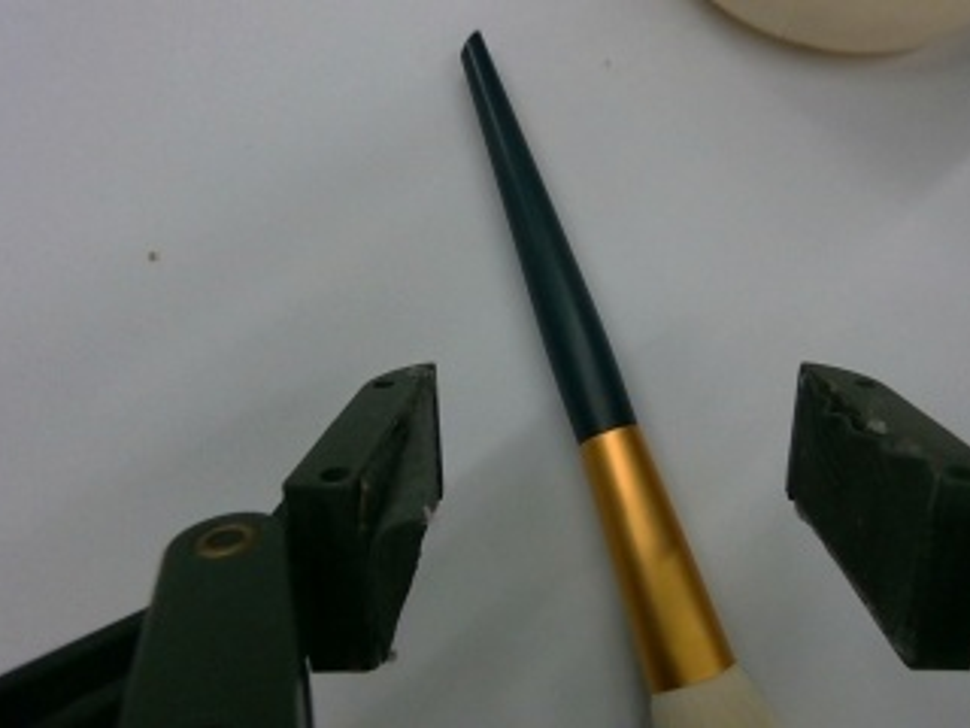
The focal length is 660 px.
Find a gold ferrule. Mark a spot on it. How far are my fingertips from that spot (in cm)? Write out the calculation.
Where the fingertips would meet: pixel (622, 409), depth ≈ 11.4 cm
Gold ferrule: pixel (680, 641), depth ≈ 11.7 cm
Forward = object depth − fingertip depth = 11.7 − 11.4 = 0.3 cm
Right of the fingertips ≈ 1.1 cm
Down from the fingertips ≈ 4.2 cm
Total distance = √(forward² + right² + down²) = √(0.3² + 1.1² + 4.2²) = 4.4 cm
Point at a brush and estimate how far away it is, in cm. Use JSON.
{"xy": [701, 690], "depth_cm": 11.4}
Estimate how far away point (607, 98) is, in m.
0.162
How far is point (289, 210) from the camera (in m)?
0.151
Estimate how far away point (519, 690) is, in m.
0.121
